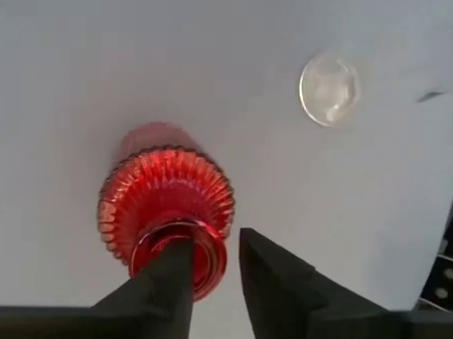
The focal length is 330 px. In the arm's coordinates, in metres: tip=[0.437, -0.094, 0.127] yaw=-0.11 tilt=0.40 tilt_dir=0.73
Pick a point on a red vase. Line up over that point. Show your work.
Red vase: pixel (167, 192)
Spot straight below the gripper: (211, 239)
Error right in the picture: about -0.009 m
Error up in the picture: about 0.014 m
Picture right, in the arm's axes = (cos(yaw), sin(yaw)) = (cos(-0.11), sin(-0.11)) = (0.994, -0.110)
Picture up, in the arm's axes = (-sin(yaw), cos(yaw)) = (0.110, 0.994)
Move = error right * picture right + error up * picture up = -0.009 * (0.994, -0.110) + 0.014 * (0.110, 0.994) = (-0.007, 0.015) m
New position = tip + move = (0.437, -0.094) + (-0.007, 0.015) = (0.430, -0.079) m
Length of the move = sqrt((-0.007)^2 + 0.015^2) = 0.017 m
Lined up before moving (within 0.02 m)? 0.017 < 0.02, so yes
